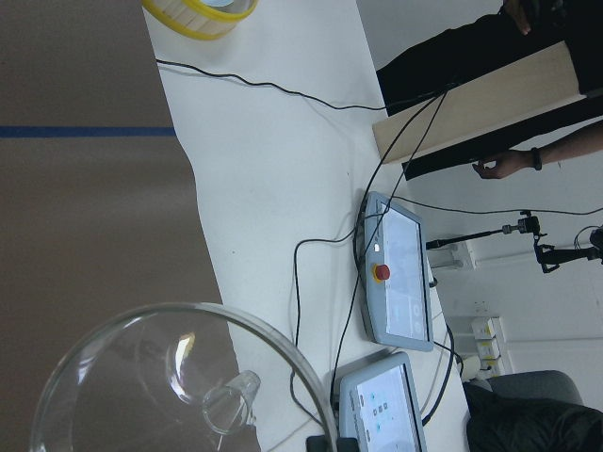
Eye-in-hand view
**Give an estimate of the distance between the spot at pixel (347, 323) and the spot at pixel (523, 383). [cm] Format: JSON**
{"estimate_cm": 89.1}

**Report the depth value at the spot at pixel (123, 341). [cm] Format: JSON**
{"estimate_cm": 21.3}

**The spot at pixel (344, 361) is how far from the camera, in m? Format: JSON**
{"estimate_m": 0.738}

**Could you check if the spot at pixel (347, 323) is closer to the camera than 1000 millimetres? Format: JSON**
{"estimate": true}

